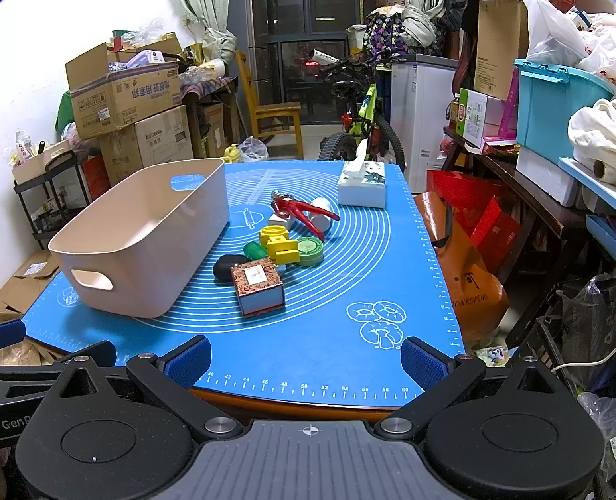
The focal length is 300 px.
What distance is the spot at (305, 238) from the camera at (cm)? 45.1 cm
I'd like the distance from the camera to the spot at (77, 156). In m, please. 0.965 m
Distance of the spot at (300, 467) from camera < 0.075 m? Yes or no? Yes
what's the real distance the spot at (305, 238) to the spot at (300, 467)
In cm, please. 41.2 cm
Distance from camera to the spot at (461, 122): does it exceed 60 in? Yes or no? No
